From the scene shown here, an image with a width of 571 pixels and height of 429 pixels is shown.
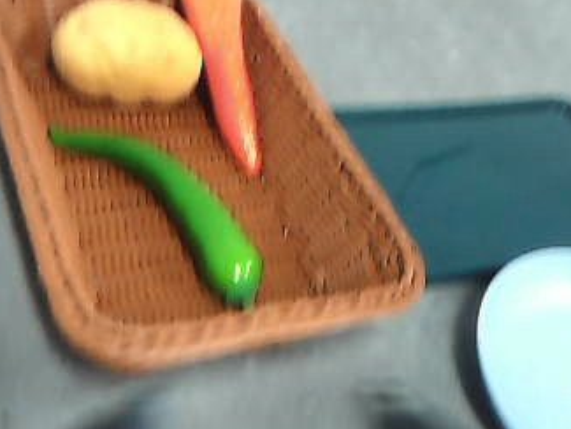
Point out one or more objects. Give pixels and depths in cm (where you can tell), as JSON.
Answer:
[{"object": "yellow oval fruit", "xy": [125, 50], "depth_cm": 48.0}, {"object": "brown wicker basket", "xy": [85, 290]}, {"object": "carrot", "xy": [222, 62], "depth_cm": 51.3}, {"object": "dark green tray", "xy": [515, 176], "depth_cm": 60.7}, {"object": "pepper", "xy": [173, 203], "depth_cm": 44.5}]

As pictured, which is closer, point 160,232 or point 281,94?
point 160,232

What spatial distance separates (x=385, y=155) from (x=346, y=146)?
0.354ft

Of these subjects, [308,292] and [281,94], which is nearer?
[308,292]

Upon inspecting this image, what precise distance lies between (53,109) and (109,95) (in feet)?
0.121

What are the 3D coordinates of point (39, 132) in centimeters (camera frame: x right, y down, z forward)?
(-14.2, -4.7, 46.0)

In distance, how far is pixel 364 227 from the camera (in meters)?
0.447

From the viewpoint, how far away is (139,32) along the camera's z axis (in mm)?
486

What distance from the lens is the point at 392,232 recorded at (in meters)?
0.435

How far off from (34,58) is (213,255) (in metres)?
0.198

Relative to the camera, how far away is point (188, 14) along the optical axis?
52.3cm

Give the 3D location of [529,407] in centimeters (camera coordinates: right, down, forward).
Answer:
(14.1, 11.2, 46.3)

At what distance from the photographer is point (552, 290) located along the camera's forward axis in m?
0.528

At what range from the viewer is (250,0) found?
0.550 metres

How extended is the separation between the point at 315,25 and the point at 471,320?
303mm

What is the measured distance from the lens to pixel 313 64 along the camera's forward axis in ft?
2.095

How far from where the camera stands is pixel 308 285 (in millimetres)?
463

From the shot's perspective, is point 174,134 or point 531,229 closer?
point 174,134
